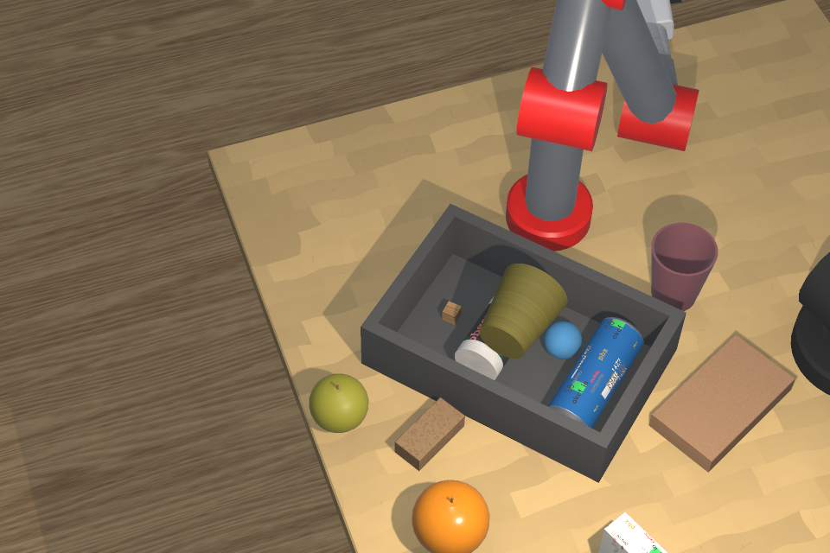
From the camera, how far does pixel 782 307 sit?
1899 millimetres

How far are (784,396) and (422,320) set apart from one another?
1.369ft

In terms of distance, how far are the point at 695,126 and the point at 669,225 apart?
25.2 centimetres

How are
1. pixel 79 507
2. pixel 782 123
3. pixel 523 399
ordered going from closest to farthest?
pixel 523 399
pixel 782 123
pixel 79 507

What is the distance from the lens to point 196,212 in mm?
3129

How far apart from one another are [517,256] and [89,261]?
139.4 cm

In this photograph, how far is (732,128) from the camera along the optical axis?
205.9 centimetres

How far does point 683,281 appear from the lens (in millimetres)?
1826

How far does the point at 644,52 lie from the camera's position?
73.51 inches

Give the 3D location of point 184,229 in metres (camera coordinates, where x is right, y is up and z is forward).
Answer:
(-0.439, 0.090, 3.104)

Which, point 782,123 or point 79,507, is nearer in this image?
point 782,123

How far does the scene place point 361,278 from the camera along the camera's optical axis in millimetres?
1916

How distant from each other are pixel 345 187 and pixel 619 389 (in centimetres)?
42.8

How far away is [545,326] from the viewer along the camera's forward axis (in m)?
1.772

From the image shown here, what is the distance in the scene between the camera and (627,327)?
1796 millimetres

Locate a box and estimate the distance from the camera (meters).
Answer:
(721, 403), 1.792 meters

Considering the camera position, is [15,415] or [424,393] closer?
[424,393]

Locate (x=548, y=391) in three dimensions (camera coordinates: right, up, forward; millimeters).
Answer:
(150, -129, 1824)
